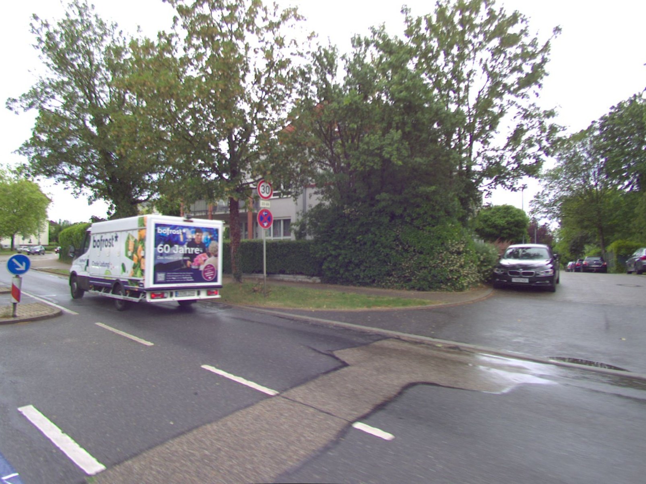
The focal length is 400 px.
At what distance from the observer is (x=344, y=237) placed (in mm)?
14730

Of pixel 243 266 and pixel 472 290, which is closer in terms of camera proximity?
pixel 243 266

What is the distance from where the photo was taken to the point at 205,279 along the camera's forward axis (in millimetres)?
8534

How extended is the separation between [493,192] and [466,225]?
1.83m

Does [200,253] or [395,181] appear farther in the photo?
[395,181]

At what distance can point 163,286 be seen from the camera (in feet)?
25.9

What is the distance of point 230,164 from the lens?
1302 centimetres

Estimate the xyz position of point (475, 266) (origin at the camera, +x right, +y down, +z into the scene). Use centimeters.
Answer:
(488, 76, 1337)

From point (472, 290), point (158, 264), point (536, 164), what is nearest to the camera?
point (158, 264)

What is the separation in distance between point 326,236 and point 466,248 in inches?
194

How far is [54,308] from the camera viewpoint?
1122 cm

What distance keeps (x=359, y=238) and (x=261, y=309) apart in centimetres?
492

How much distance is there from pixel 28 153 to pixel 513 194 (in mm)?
19264

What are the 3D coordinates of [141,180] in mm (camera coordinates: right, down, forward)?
(-8167, -2691, 17584)

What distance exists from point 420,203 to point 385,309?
159 inches

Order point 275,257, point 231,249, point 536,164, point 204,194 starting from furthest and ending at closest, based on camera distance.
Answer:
point 275,257 → point 536,164 → point 204,194 → point 231,249

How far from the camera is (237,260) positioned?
30.2 feet

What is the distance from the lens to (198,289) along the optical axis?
27.5 ft

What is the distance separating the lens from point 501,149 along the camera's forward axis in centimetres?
1653

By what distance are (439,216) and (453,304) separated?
9.44ft

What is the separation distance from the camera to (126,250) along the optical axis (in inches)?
362

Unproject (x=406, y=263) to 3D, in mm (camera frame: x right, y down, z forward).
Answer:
(2753, 689, 13593)
